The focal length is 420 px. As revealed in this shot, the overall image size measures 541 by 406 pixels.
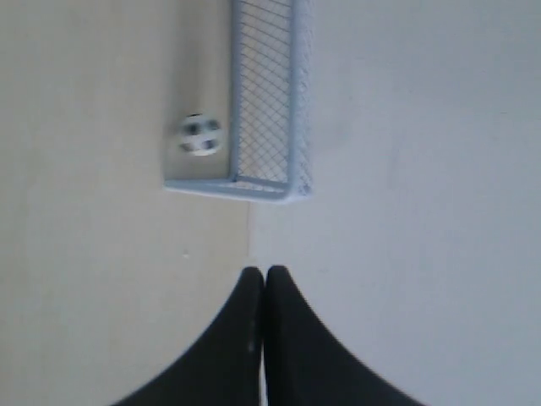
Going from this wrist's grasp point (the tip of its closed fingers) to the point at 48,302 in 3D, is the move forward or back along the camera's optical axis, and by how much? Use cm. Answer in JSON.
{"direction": "forward", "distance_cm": 15.2}

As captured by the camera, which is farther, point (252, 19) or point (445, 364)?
point (252, 19)

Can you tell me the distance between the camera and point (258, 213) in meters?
0.440

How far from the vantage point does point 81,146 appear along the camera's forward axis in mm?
287

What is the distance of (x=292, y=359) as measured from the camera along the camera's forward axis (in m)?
0.072

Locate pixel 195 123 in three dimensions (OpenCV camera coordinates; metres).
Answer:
(-0.067, -0.056, 0.378)

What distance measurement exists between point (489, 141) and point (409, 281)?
4.98 inches

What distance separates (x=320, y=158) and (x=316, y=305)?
0.140 m

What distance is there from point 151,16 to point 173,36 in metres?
0.025

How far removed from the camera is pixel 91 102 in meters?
0.292

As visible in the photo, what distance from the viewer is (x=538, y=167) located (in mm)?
298

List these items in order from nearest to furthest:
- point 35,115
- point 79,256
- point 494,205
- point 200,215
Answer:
point 35,115, point 79,256, point 494,205, point 200,215

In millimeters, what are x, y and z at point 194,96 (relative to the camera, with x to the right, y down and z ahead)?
(-67, -81, 376)

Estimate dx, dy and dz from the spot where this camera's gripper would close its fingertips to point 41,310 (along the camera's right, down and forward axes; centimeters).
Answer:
(-14.5, 4.8, 14.9)

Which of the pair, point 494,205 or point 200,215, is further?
point 200,215

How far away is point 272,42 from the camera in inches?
15.72

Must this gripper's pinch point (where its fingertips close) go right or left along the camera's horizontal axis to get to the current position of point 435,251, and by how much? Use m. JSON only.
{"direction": "right", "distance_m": 0.134}

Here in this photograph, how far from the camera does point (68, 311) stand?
28.4 centimetres

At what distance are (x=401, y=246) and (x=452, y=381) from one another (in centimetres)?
10.9

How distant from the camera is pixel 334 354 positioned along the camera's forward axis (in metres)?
0.074

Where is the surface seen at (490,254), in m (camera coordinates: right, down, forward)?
(0.165, 0.051, 0.314)

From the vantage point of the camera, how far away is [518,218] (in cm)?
30.5

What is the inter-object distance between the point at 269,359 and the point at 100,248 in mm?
237

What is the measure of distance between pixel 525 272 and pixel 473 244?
3.8 cm

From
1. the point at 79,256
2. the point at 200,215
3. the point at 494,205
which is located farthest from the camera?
the point at 200,215

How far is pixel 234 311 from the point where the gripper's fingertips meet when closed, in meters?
0.031

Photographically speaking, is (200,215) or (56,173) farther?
(200,215)
